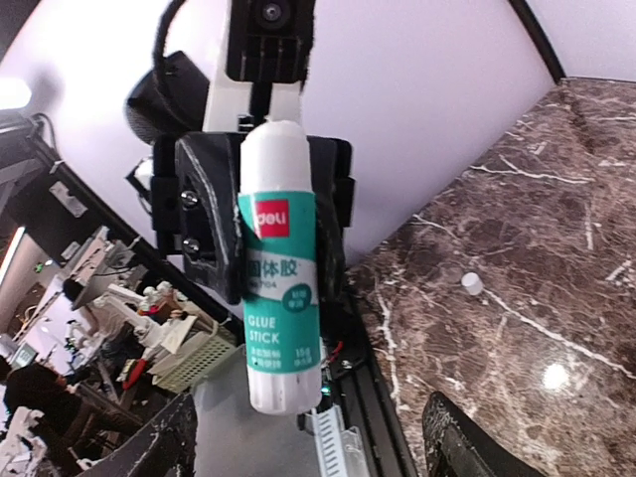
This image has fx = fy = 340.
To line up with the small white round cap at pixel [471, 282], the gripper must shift right.
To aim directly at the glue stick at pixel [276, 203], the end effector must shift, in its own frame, up.
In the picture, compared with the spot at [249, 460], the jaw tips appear higher.
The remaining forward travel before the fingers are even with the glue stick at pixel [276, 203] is 2.5 cm.
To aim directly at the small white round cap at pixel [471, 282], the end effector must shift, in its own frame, down.
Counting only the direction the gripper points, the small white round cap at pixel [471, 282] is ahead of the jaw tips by 29.3 cm.
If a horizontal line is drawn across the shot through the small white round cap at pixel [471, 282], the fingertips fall below it.
